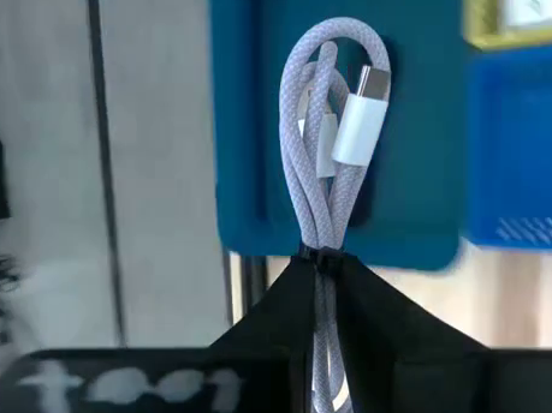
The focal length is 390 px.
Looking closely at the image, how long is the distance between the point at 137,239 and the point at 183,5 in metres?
0.991

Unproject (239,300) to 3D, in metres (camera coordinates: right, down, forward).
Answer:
(-0.036, 0.096, 0.399)

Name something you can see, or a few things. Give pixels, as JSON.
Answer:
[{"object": "looped grey cord", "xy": [326, 131]}]

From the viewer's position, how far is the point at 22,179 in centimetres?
221.3

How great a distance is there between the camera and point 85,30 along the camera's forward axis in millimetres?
1780

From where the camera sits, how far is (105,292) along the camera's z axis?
1.947 m

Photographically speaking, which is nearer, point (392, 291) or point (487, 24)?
point (392, 291)

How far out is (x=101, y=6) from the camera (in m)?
1.704

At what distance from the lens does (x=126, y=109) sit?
5.579 ft

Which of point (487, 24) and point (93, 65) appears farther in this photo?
point (93, 65)

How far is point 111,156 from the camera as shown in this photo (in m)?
1.793

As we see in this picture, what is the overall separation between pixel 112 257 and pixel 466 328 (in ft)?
6.046

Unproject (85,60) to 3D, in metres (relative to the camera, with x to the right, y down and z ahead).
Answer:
(-0.867, -0.668, 1.806)

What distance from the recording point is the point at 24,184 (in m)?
2.205

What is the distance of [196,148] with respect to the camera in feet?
4.972

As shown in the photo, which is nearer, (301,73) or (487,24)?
(301,73)

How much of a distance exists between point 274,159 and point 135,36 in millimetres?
1535

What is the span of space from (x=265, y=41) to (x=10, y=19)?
2.374 meters
